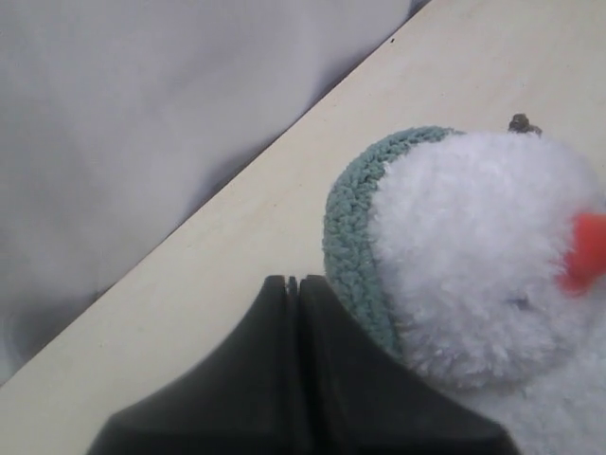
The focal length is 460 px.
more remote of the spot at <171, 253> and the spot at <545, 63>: The spot at <545, 63>
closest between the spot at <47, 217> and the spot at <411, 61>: The spot at <47, 217>
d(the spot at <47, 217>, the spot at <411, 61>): 15 inches
